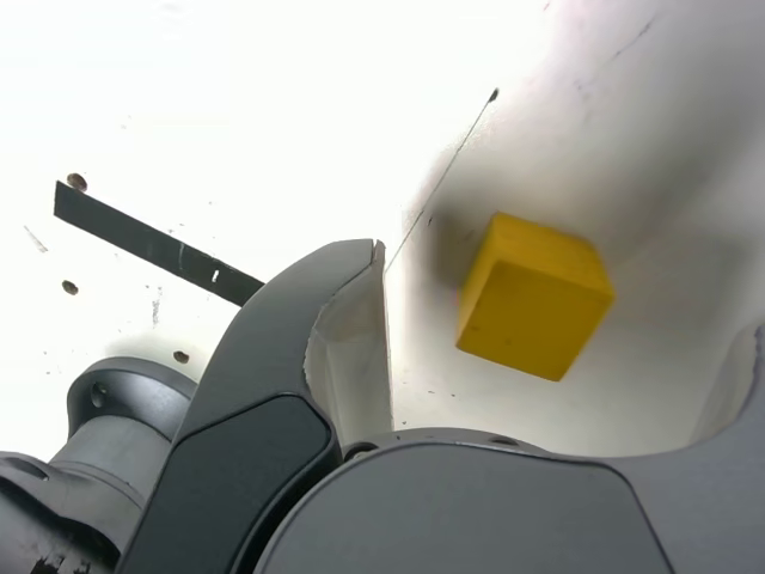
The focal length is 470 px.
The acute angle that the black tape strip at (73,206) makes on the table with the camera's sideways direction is 26 degrees.
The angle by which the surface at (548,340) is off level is 1 degree.
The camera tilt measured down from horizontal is 57 degrees.
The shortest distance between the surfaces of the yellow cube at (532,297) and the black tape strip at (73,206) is 9.3 centimetres.
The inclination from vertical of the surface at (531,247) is 1 degree.
